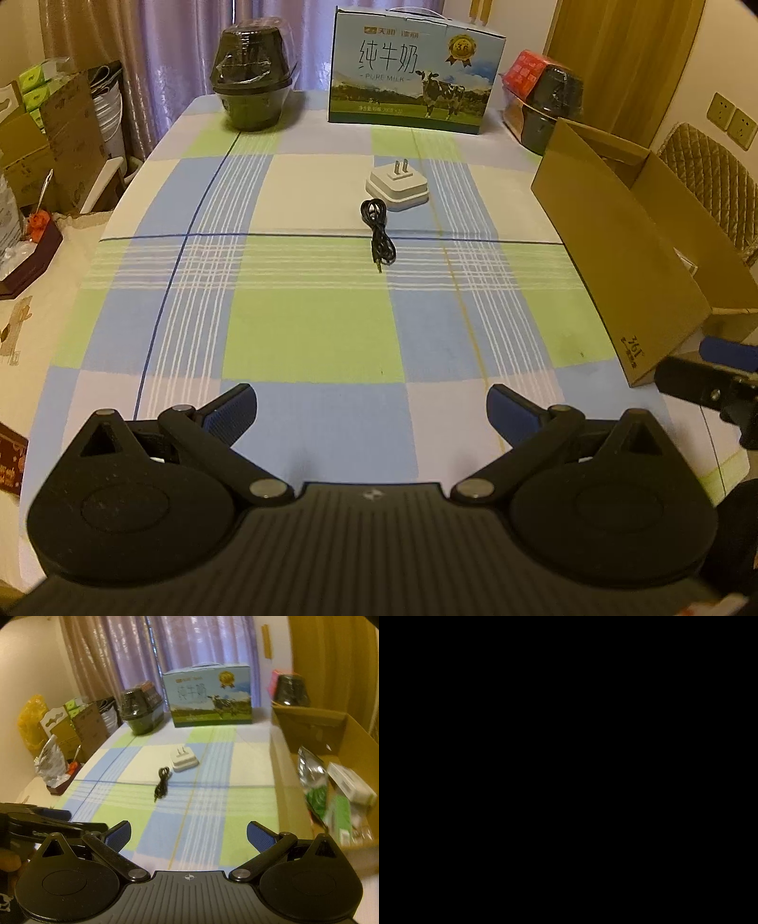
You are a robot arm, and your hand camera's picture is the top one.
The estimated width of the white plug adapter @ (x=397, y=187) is three inches.
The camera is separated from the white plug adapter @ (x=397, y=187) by fifteen inches.
